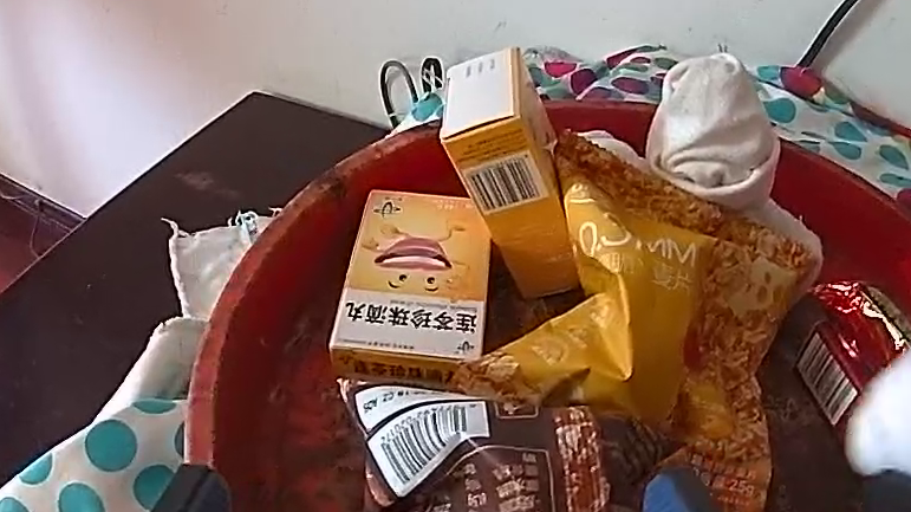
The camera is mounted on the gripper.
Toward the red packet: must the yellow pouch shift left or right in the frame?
right
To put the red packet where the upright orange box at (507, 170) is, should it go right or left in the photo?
left
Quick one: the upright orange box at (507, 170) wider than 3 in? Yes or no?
no
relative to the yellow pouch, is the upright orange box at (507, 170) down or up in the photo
up
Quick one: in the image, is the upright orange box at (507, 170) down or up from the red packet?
up
